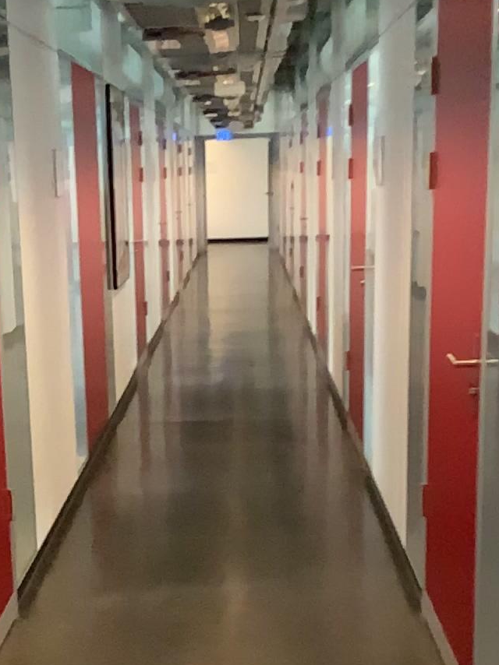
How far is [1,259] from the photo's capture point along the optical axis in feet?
14.8

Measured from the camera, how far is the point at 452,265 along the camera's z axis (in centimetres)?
399

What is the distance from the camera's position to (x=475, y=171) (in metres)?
3.72

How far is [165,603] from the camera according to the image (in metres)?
4.61

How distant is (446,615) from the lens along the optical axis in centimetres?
408

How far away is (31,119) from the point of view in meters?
4.95

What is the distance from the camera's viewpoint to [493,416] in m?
3.28

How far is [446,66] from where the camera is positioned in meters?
3.90
